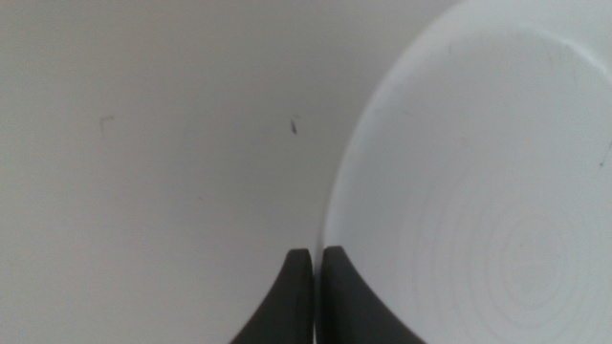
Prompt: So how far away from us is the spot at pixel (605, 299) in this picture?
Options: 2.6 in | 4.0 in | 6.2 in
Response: 6.2 in

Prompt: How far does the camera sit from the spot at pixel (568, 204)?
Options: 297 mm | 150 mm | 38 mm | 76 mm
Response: 150 mm

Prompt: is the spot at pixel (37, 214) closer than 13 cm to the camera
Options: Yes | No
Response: No

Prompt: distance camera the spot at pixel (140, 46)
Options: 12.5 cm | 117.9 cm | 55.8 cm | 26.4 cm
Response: 26.4 cm

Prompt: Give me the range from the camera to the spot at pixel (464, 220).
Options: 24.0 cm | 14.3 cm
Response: 14.3 cm

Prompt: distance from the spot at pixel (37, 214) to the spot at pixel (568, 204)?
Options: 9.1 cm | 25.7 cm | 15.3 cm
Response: 25.7 cm

